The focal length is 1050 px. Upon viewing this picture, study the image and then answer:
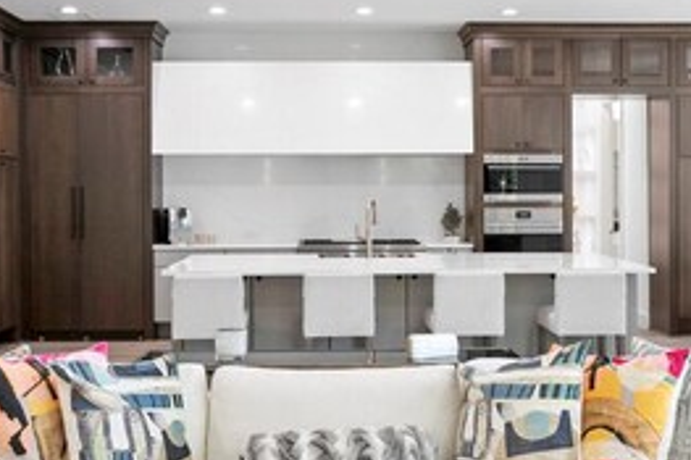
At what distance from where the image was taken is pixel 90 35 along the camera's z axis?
864 centimetres

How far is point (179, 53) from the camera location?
9.11 m

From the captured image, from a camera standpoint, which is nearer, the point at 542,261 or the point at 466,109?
the point at 542,261

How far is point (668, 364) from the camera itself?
3.13m

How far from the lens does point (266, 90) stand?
8.60 metres

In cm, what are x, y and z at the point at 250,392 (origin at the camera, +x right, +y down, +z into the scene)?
(-30, 51, 335)

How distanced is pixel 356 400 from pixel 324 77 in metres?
5.56

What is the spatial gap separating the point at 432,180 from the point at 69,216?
3056mm

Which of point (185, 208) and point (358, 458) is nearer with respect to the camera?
point (358, 458)

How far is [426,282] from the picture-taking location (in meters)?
6.45

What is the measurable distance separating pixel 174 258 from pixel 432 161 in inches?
92.4

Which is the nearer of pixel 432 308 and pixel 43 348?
pixel 432 308

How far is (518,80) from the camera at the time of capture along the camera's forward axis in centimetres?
854

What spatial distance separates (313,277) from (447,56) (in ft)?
12.5

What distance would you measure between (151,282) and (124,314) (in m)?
0.34

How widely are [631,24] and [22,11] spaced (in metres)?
4.89

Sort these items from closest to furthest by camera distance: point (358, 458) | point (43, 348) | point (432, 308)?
point (358, 458) → point (432, 308) → point (43, 348)

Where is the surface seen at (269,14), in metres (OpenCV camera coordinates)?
(-0.60, -1.70, 8.27)

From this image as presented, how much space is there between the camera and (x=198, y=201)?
30.1 feet

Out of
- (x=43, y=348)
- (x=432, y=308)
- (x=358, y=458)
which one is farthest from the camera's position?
(x=43, y=348)

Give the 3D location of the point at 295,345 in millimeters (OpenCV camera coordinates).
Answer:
(-300, 700, 6457)

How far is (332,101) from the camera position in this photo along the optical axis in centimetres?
859

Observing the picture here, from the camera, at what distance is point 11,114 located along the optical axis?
844cm
